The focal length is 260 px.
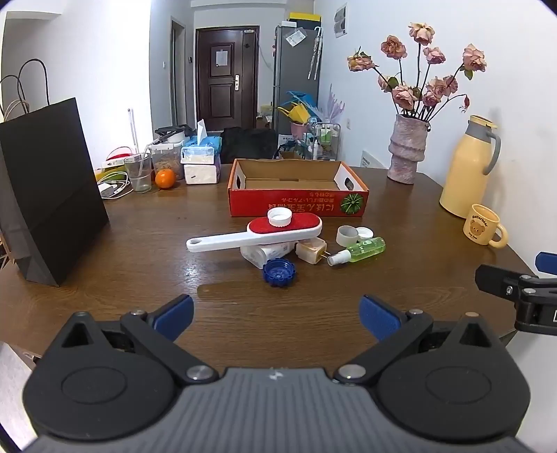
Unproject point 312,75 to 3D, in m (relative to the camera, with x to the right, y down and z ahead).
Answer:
(0.449, -1.974, 2.836)

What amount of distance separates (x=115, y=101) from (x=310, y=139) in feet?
7.49

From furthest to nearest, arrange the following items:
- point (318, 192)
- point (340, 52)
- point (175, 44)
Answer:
point (175, 44) > point (340, 52) > point (318, 192)

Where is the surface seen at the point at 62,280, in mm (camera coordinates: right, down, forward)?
(-427, 95, 380)

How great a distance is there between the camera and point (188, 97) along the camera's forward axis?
12.957ft

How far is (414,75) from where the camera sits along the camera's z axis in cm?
104.3

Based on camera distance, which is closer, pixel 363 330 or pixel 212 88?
pixel 363 330

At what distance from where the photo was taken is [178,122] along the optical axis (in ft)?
12.01

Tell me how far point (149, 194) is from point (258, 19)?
4674mm

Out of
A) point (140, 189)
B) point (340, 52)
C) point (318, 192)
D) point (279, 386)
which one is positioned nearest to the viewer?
point (279, 386)

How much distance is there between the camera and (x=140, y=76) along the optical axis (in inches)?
87.31

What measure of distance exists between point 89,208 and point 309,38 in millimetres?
3214

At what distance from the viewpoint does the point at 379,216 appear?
637 millimetres

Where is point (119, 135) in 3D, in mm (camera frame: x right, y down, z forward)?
(-1882, -1162, 2543)

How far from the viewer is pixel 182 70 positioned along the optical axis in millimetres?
3429

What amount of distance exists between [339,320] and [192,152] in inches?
23.48

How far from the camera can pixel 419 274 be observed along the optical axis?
1.485 feet

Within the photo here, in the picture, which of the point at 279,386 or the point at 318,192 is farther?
the point at 318,192

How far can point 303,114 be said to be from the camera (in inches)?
106.00

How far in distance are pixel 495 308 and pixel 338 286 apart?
1.106ft

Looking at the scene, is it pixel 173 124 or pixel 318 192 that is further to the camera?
pixel 173 124

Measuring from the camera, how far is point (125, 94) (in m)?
2.29

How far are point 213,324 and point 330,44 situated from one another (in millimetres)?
2969
